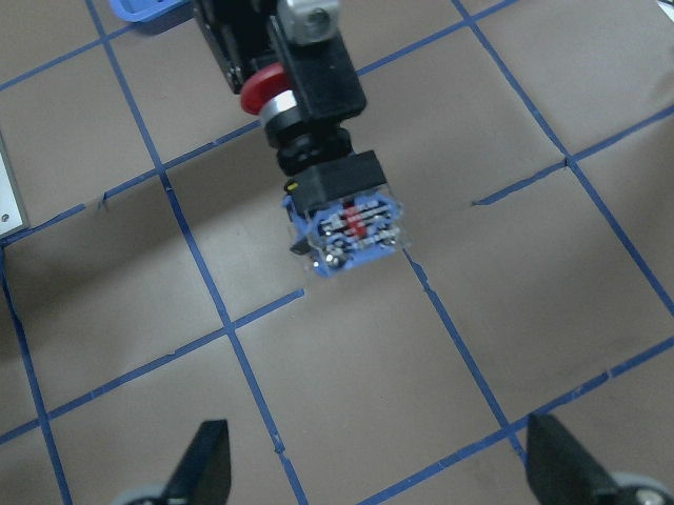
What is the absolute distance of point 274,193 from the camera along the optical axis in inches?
25.28

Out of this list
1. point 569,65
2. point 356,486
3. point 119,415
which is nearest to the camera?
point 356,486

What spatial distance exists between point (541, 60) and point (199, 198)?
49.8 centimetres

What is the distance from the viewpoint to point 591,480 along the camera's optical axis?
110 millimetres

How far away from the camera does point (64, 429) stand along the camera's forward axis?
58.1cm

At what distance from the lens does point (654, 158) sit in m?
0.62

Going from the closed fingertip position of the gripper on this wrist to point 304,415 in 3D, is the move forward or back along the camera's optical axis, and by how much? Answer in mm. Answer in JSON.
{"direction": "forward", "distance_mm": 406}

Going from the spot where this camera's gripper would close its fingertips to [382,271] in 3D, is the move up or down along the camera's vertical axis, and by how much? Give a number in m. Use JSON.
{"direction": "up", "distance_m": 0.034}

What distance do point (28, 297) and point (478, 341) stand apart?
1.862ft

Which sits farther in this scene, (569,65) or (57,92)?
(57,92)

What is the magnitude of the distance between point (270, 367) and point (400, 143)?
13.06 inches

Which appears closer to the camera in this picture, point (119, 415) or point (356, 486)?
point (356, 486)

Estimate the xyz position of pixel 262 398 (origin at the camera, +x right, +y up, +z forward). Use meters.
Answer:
(-0.090, -0.171, 0.575)

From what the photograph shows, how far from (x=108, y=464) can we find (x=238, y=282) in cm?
25.7

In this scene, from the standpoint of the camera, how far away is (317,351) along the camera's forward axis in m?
0.58

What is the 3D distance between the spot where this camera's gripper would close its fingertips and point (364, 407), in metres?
0.42

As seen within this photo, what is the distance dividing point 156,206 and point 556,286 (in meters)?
0.52

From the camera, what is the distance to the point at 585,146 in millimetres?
628

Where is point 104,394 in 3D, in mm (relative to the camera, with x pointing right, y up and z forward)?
(-282, -171, 589)

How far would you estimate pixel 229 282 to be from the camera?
61.5 cm

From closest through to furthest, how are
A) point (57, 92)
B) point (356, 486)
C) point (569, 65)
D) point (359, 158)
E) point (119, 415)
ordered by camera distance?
point (359, 158)
point (356, 486)
point (119, 415)
point (569, 65)
point (57, 92)

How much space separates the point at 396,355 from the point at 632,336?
27.2 cm

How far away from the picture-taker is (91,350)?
0.60m

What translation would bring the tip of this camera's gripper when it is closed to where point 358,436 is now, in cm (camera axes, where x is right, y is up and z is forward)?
(1.0, -15.1, 39.6)

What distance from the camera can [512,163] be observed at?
2.063 feet

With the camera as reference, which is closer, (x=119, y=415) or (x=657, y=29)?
(x=119, y=415)

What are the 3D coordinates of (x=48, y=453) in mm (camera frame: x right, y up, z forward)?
(-343, -238, 575)
